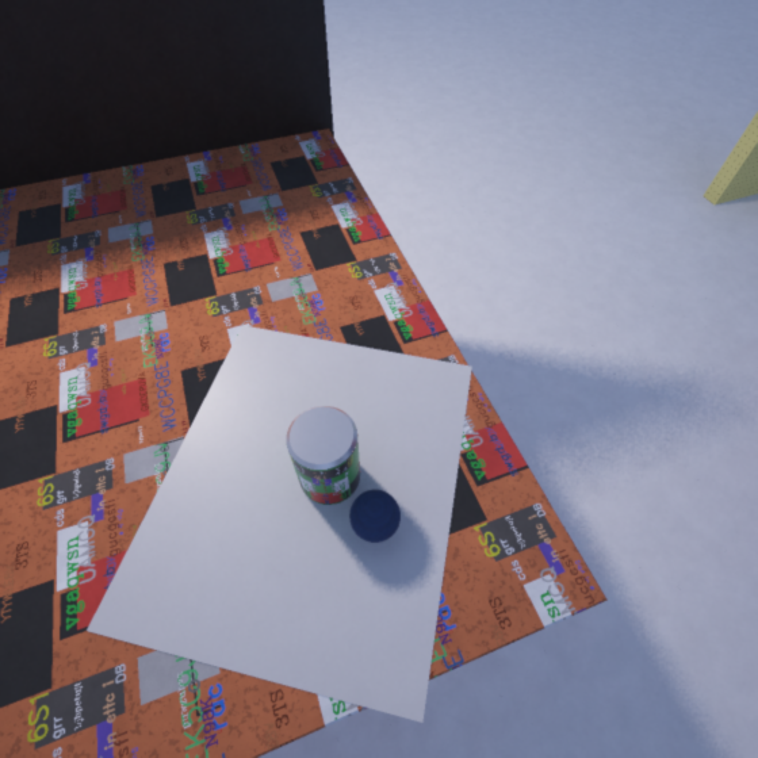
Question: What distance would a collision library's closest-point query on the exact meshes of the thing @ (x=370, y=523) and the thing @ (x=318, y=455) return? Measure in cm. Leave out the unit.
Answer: 1.4

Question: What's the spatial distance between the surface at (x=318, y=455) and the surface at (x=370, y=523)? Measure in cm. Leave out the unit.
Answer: 9.2

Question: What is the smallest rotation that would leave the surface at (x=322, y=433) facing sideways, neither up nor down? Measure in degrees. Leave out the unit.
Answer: 90

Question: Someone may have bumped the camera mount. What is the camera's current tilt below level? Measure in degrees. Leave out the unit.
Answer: 56

